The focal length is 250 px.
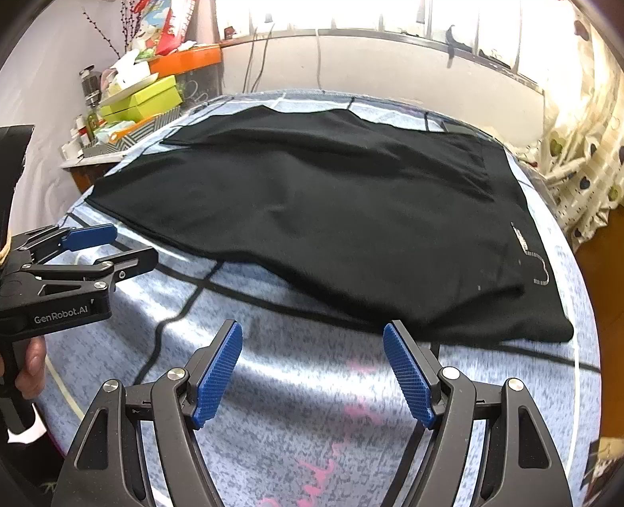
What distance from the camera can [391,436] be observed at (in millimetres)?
97

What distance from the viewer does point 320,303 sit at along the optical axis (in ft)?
0.507

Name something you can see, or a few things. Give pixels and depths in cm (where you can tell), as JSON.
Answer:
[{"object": "pants", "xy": [332, 217], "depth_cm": 20.1}, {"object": "loose white thread", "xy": [520, 238]}]

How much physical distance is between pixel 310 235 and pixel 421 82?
665mm

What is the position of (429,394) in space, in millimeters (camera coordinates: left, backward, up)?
(-38, -63, -45)

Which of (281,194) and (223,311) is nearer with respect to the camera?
(223,311)

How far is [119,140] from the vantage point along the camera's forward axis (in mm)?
409

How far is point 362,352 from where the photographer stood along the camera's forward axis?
13.2cm

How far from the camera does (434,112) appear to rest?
42.0 cm

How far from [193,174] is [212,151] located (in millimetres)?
62

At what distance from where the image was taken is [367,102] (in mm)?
445

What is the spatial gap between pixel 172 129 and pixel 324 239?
17.95 inches

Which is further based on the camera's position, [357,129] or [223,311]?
[357,129]

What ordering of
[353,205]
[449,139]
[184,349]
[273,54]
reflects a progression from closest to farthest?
[184,349]
[353,205]
[449,139]
[273,54]

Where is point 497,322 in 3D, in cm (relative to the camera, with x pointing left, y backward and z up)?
(-12.9, -12.9, -4.7)

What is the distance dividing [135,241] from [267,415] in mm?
201

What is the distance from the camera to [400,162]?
0.833 feet

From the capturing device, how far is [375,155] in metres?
0.258
